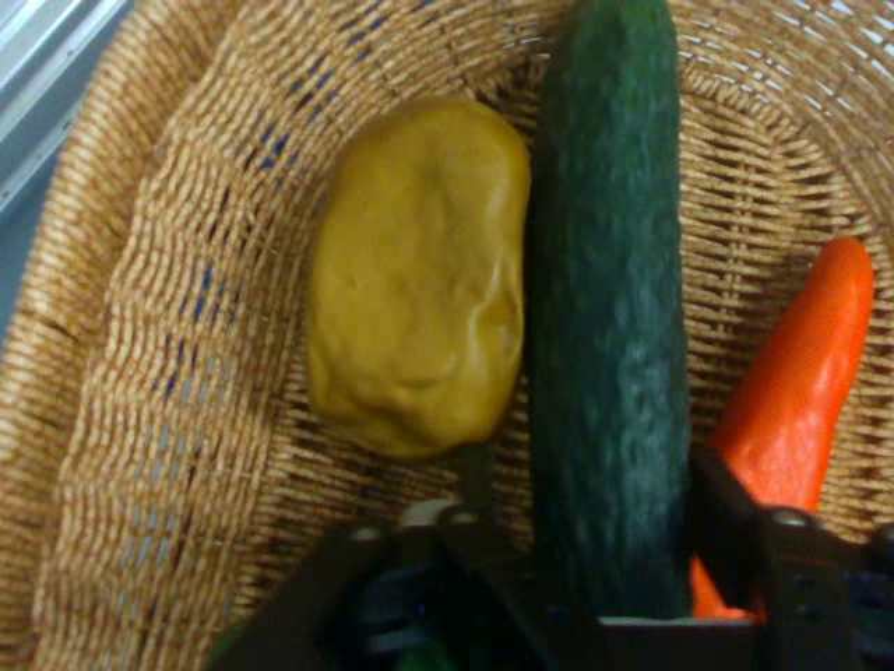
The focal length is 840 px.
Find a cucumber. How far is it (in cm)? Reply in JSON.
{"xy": [608, 320], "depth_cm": 18.8}
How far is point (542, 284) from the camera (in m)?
0.20
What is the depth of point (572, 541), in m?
0.18
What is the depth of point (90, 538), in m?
0.20
